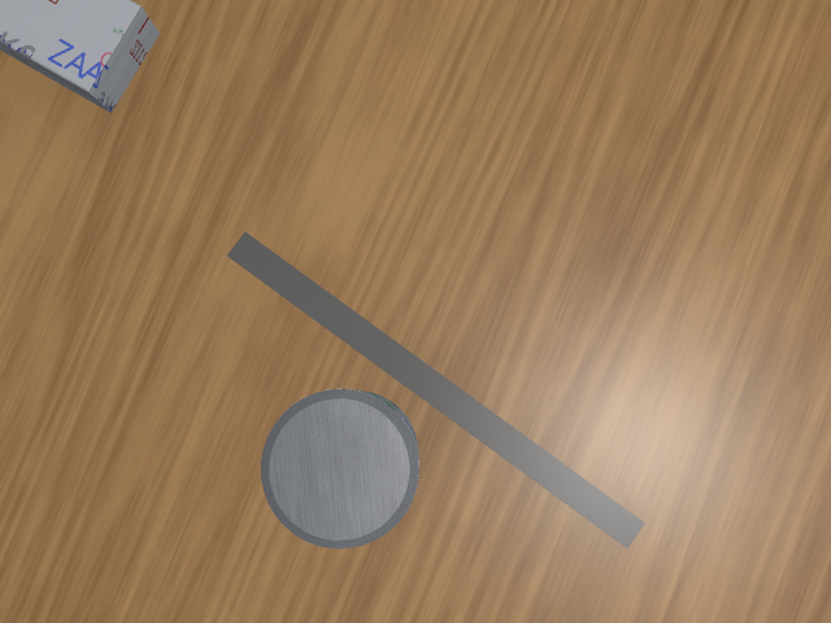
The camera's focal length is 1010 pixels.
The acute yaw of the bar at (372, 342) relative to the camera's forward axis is 54°.
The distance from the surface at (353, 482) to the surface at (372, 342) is 12 cm.
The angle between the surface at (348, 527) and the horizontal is 0°.
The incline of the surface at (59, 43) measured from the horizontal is 0°.
